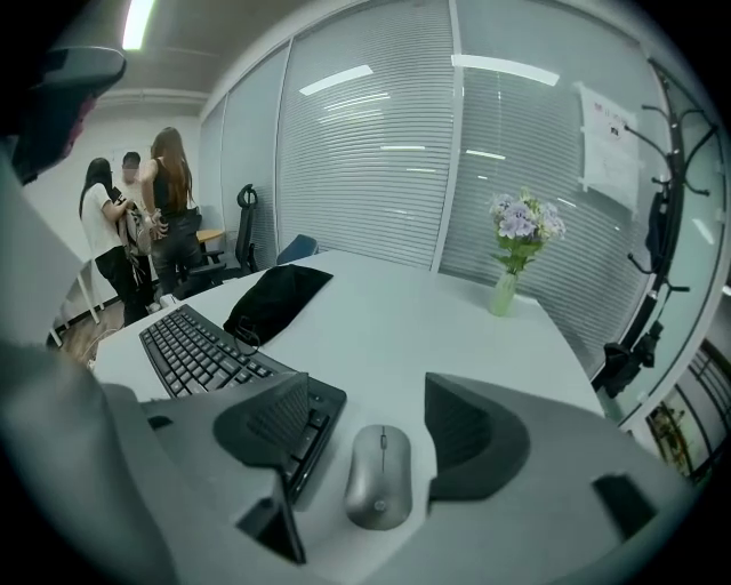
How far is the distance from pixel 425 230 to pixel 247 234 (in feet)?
3.569

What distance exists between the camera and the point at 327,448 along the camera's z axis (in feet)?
0.473

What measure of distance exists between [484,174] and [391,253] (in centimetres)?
51.0

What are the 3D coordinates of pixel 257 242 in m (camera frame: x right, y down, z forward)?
(-0.909, -0.410, 1.300)

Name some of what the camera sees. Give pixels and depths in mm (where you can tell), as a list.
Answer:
- mouse (378,477)
- white table (401,310): 412 mm
- keyboard (205,350)

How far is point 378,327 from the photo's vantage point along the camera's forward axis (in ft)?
1.141

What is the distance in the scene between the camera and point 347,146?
2.227ft

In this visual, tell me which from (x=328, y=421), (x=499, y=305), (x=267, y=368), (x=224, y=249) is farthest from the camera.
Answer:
(x=224, y=249)

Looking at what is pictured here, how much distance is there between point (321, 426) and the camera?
15.0 centimetres

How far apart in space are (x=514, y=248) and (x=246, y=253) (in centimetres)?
138.6

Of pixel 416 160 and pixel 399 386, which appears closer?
pixel 399 386

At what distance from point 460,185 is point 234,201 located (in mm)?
1812

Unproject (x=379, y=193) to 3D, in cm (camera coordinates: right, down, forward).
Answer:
(7.0, -43.5, 70.7)

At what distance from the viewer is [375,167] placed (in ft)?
2.186

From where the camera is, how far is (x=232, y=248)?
159.3 centimetres

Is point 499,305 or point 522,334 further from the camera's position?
point 499,305

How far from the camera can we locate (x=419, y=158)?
57.0cm

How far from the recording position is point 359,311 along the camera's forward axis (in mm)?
396
